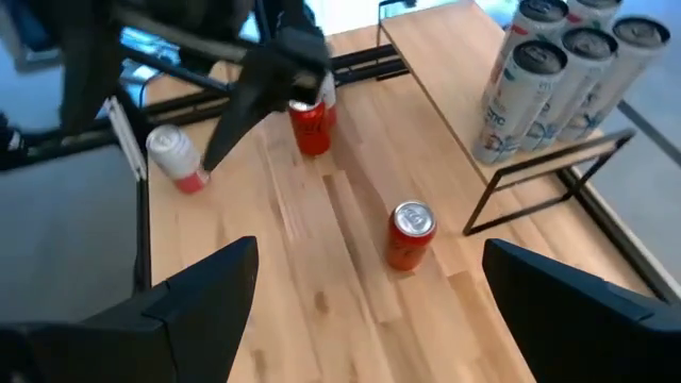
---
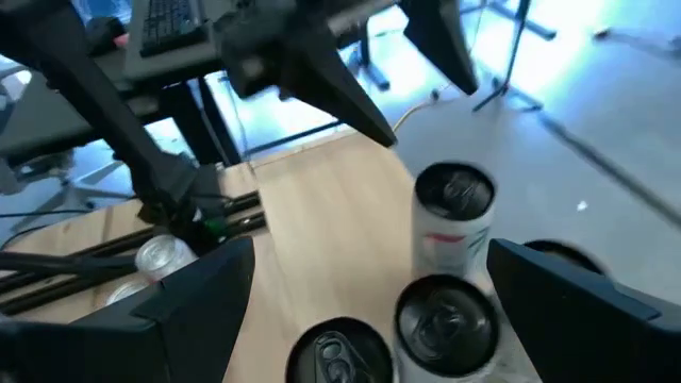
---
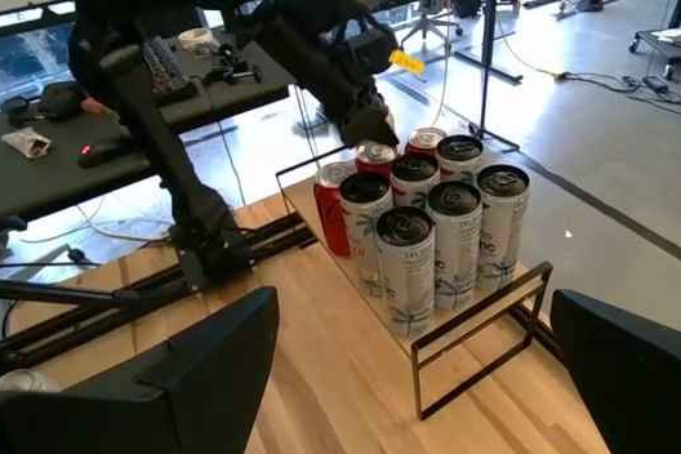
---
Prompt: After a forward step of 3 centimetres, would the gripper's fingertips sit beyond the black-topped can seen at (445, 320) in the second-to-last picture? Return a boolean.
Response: False

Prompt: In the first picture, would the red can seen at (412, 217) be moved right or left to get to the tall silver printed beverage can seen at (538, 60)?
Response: Right.

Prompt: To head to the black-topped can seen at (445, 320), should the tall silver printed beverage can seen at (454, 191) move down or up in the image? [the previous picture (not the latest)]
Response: Down.

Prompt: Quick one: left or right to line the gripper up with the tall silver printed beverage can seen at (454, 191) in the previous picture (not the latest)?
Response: Right.

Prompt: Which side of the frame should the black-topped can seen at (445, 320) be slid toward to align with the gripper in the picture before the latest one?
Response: Left.

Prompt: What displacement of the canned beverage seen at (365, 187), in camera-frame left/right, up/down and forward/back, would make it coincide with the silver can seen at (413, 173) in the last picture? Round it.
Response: 5 centimetres to the right; 2 centimetres up; 1 centimetre forward.

